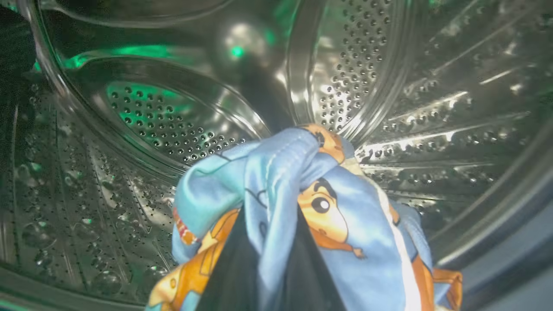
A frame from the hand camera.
(1) Pixel x=270, y=115 and pixel x=213, y=57: which one is nearer to the camera?
Solution: Pixel x=213, y=57.
(2) Pixel x=43, y=15 and pixel x=259, y=104: which one is nearer to the camera?
Solution: Pixel x=43, y=15.
(3) Looking at this photo, what's the depth of pixel x=220, y=90?
Solution: Approximately 28.1 centimeters.
